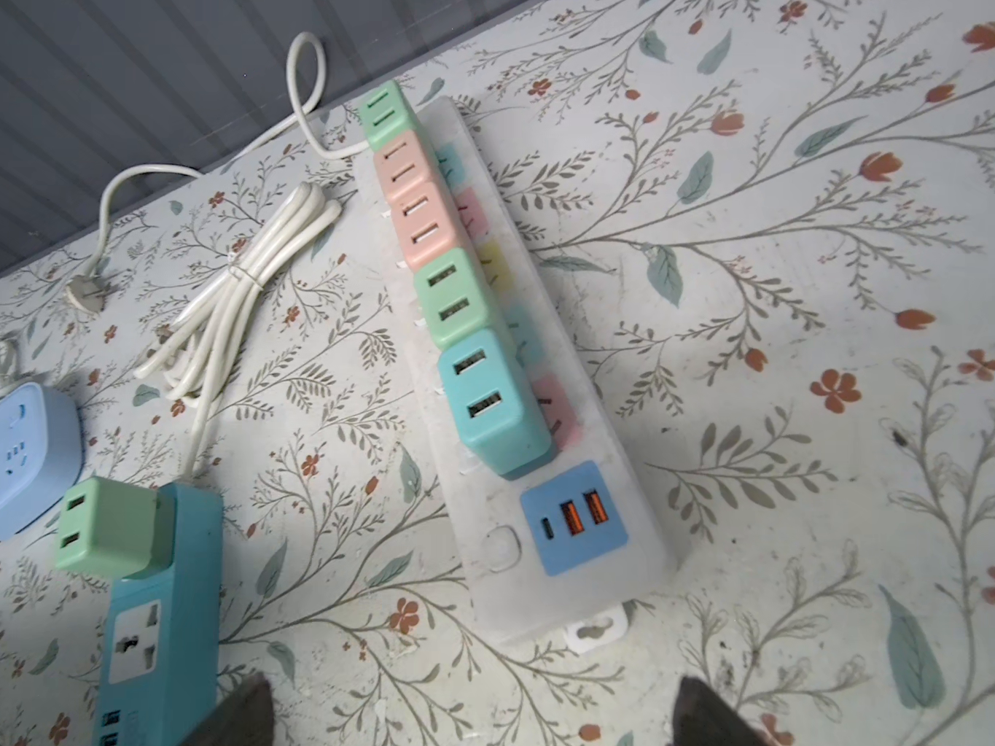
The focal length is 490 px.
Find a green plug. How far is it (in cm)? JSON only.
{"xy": [116, 518], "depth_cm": 24.8}
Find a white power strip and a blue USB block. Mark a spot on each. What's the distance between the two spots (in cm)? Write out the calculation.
White power strip: pixel (525, 601), depth ≈ 18.9 cm
Blue USB block: pixel (155, 701), depth ≈ 24.1 cm
Gap in the image plane ≈ 18.7 cm
Depth gap = 24.1 − 18.9 = 5.2 cm
Distance = √(gap in the image plane² + depth gap²) = √(18.7² + 5.2²) = 19.4 cm
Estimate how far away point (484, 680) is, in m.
0.213
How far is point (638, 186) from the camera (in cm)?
27.0
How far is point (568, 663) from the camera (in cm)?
20.3
